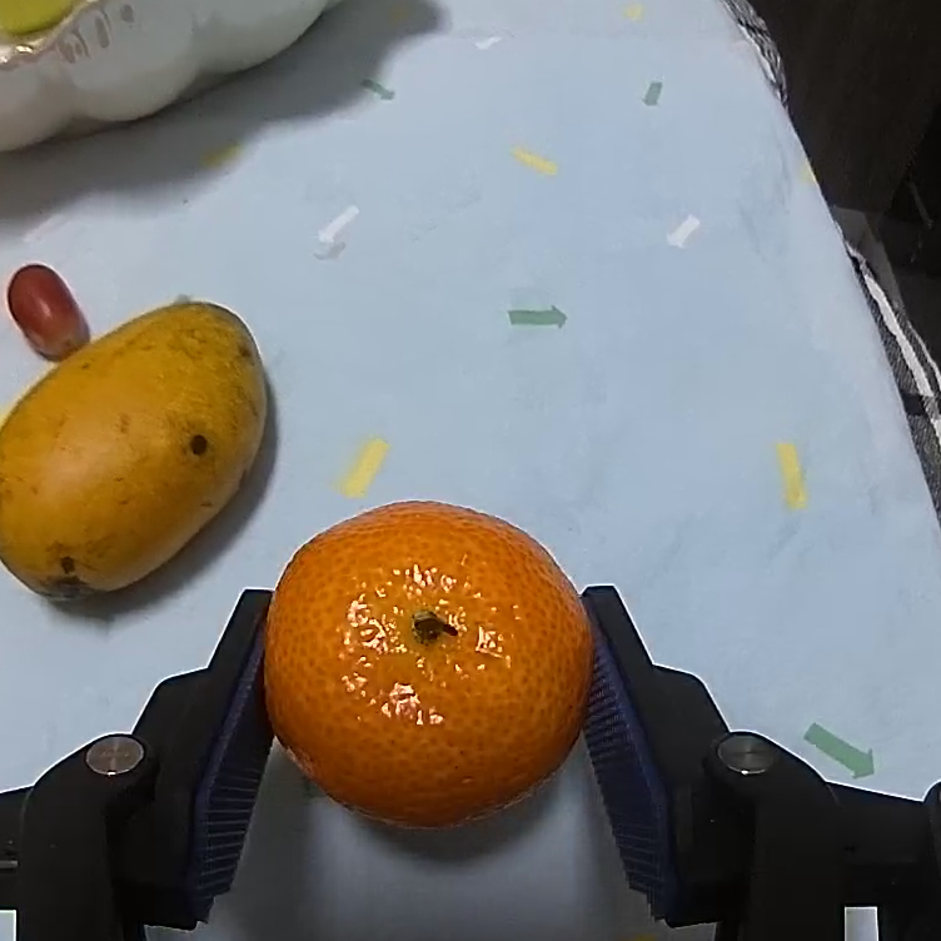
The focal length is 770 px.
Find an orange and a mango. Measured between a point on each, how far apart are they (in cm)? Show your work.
Orange: pixel (426, 641), depth ~ 9.0 cm
Mango: pixel (134, 443), depth ~ 13.5 cm
Difference in the image plane ~ 5.8 cm
Depth difference = 13.5 - 9.0 = 4.5 cm
Straight-line distance = sqrt(difference in the image plane**2 + depth difference**2) = sqrt(5.8**2 + 4.5**2) = 7.3 cm
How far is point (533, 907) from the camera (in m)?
0.113
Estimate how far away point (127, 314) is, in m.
0.195
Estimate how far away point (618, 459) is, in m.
0.166
